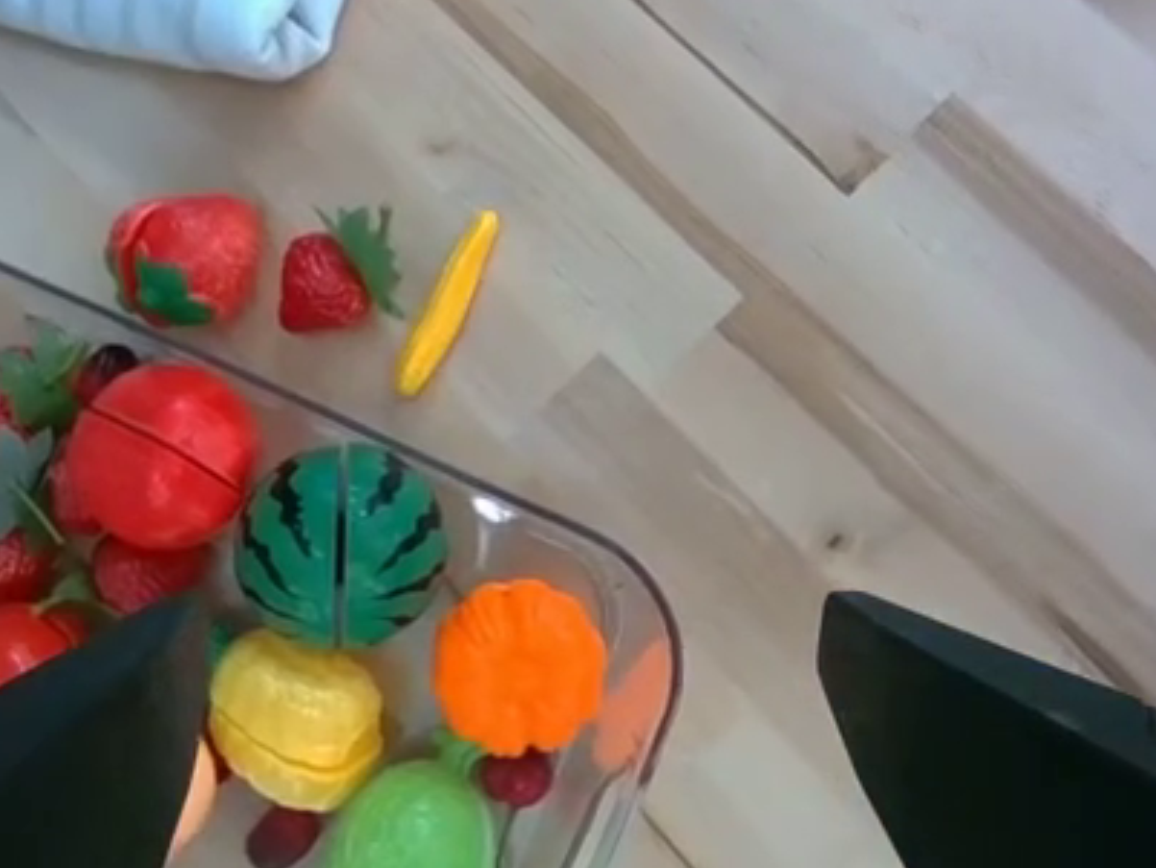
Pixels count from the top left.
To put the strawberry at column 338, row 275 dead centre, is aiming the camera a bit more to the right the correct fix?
no
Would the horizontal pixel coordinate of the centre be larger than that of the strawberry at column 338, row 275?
yes
